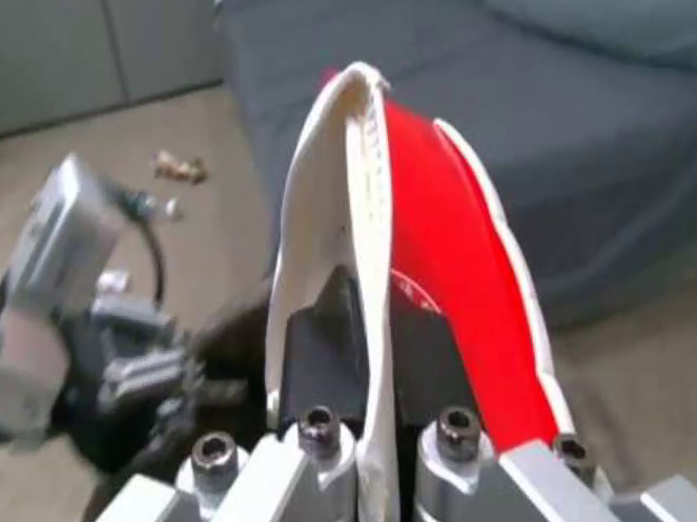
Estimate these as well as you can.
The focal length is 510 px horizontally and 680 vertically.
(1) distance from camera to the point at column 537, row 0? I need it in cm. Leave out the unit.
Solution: 100.7
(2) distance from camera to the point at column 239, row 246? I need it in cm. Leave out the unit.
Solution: 119.5
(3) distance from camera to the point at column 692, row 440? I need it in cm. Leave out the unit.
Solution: 74.9
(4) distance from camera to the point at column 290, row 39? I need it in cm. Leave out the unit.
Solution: 114.1
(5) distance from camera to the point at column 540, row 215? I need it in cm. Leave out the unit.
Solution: 71.9
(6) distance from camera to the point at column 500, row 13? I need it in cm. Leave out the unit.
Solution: 111.2
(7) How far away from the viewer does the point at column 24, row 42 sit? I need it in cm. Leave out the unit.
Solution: 168.0
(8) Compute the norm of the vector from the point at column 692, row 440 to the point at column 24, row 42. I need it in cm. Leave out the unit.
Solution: 197.7
